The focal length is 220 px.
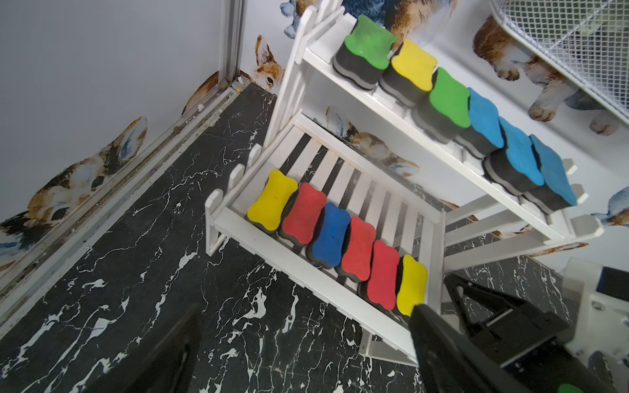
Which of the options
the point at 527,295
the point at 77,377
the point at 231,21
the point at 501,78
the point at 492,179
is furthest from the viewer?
the point at 527,295

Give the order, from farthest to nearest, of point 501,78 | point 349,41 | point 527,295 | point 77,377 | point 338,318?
1. point 527,295
2. point 501,78
3. point 338,318
4. point 77,377
5. point 349,41

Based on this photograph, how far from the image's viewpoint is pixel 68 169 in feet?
0.966

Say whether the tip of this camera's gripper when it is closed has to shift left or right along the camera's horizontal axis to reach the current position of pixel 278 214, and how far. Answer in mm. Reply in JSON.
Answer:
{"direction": "left", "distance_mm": 32}

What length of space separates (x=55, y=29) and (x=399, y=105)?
1.050ft

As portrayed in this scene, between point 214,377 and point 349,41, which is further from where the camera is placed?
point 214,377

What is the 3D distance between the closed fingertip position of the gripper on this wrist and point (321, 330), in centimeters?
29.6

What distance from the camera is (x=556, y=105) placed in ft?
1.306

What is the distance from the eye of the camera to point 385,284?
251 millimetres

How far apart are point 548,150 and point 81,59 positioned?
492 mm

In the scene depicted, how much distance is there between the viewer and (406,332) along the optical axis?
0.781ft

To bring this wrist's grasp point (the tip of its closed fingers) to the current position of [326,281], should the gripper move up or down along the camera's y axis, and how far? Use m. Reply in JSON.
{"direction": "down", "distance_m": 0.036}

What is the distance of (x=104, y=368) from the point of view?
0.248m

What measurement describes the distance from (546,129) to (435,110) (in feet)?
1.475

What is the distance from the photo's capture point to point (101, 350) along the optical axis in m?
0.253

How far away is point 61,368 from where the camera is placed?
0.776 feet

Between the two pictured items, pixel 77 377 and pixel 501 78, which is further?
pixel 501 78

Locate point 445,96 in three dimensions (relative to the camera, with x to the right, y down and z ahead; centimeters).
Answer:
(11.3, -7.3, 18.0)

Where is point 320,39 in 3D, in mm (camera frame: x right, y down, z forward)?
(11, -118, 182)

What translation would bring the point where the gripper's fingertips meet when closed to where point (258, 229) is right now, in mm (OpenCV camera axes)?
(-50, -14, 131)

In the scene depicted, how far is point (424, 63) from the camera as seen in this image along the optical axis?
0.620ft

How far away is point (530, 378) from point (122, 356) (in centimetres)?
41.4

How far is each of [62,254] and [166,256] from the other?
12.9 centimetres

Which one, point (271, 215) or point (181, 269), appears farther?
point (181, 269)

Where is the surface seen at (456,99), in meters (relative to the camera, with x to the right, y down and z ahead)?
(0.125, -0.073, 0.185)

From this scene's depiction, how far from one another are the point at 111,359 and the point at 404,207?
426 mm

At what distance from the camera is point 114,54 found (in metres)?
0.273
